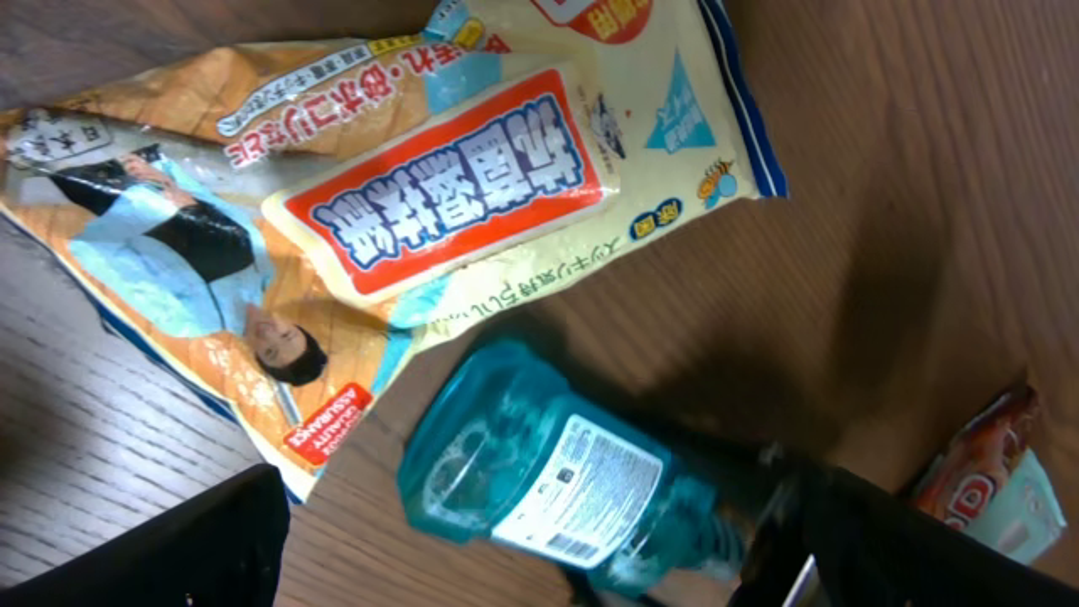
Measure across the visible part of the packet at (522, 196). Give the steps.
True size ≈ 21.1 cm
Endpoints: (103, 321), (759, 126)
Apparent size = sqrt((759 - 103)^2 + (321 - 126)^2) = 684 px
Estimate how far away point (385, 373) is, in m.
0.18
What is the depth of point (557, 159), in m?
0.16
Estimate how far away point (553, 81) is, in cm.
14.5
